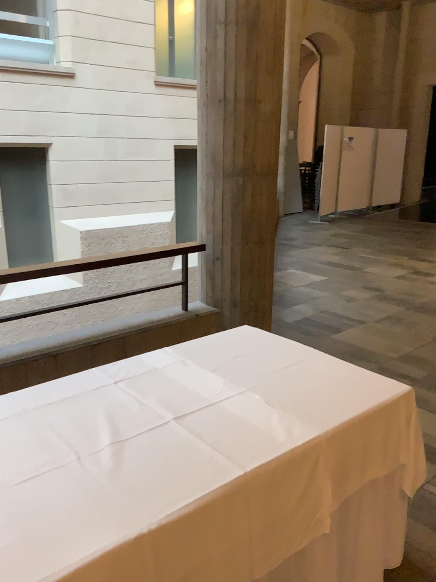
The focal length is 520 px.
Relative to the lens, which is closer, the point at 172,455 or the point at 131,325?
the point at 172,455

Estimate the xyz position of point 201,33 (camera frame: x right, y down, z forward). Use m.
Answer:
(-0.09, -1.51, 3.03)

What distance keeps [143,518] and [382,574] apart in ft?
4.19

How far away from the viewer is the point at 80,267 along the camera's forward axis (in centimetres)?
277

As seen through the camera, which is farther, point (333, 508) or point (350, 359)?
point (350, 359)

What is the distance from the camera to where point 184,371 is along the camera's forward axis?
6.36ft

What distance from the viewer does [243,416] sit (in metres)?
1.63

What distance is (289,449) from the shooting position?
1448 mm

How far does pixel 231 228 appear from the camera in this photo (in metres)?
3.35

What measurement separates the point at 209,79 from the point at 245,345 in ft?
5.74

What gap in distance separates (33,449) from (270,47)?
8.79 feet

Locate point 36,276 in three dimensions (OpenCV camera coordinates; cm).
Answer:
(-96, -7, 273)

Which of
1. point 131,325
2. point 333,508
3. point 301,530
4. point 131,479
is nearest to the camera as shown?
point 131,479

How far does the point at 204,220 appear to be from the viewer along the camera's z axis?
3.37 m

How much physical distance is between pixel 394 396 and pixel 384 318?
301 cm

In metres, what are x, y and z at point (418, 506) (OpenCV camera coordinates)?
(0.90, 0.96, 2.34)

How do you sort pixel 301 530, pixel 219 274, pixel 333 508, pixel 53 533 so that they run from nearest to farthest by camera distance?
pixel 53 533, pixel 301 530, pixel 333 508, pixel 219 274

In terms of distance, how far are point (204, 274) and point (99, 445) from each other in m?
2.11

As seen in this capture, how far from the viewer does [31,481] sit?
4.26 feet

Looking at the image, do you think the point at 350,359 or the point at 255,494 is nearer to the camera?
the point at 255,494

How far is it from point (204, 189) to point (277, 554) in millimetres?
2327

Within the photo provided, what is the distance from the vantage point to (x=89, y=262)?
2834 mm

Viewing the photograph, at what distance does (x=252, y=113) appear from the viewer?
10.3 feet
